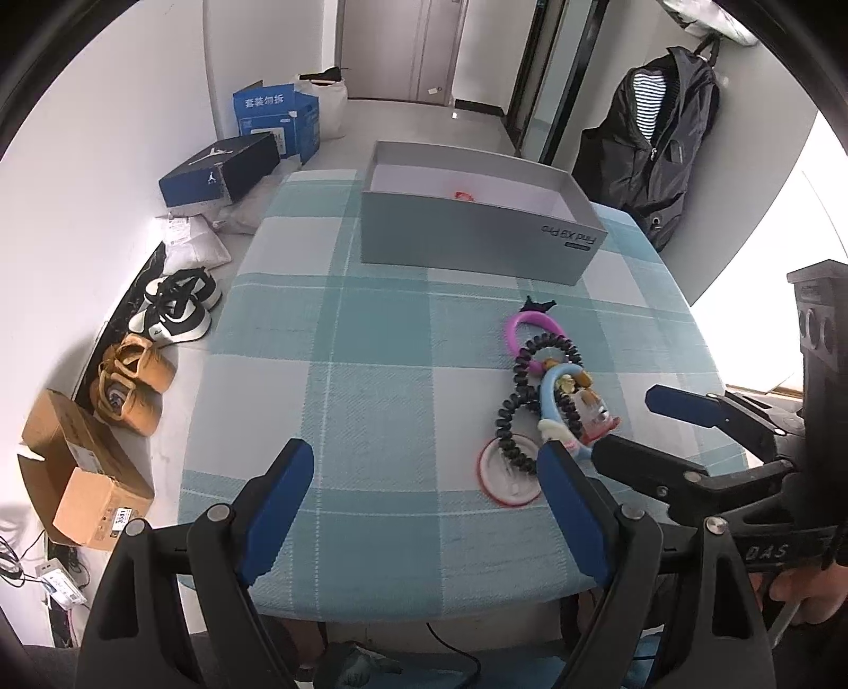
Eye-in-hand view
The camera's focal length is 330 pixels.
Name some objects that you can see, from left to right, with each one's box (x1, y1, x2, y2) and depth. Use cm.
1. black and white sneaker: [128, 284, 211, 344], 58.6 cm
2. black and white sneaker: [142, 268, 222, 311], 63.6 cm
3. blue cardboard box: [159, 132, 279, 216], 63.2 cm
4. blue cardboard box: [233, 82, 320, 164], 89.6 cm
5. gray cardboard box: [361, 141, 607, 285], 19.2 cm
6. round white red-rimmed lid: [477, 434, 541, 507], 16.5 cm
7. black spiral hair tie: [496, 332, 584, 475], 18.3 cm
8. pink hair tie: [504, 311, 567, 377], 22.1 cm
9. blue hair tie: [539, 363, 591, 461], 16.3 cm

